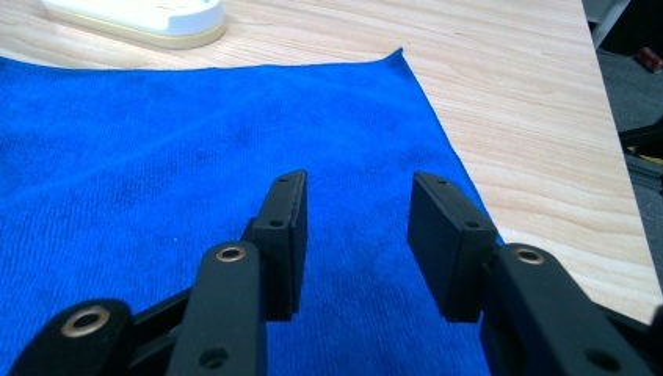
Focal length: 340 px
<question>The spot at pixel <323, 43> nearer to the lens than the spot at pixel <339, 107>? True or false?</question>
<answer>false</answer>
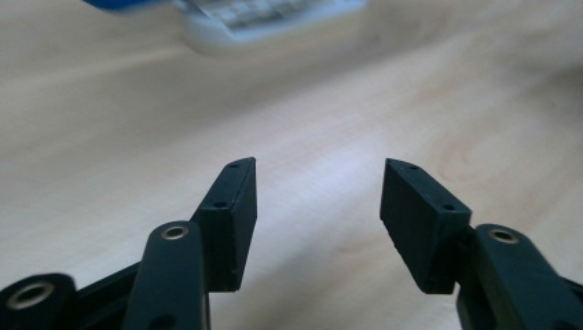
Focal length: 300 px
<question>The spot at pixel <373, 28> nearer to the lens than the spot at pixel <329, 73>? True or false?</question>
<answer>false</answer>
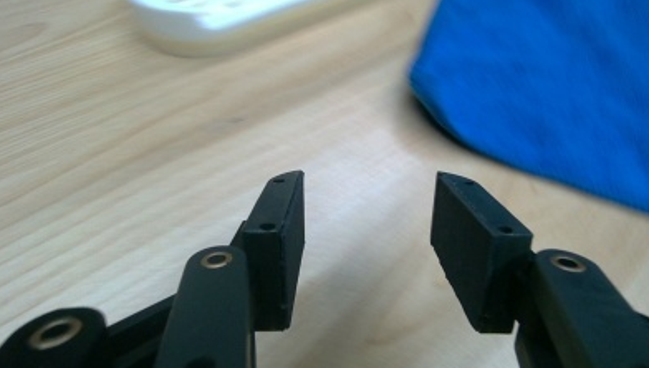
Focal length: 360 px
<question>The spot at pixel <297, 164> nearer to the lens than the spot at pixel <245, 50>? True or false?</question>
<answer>true</answer>
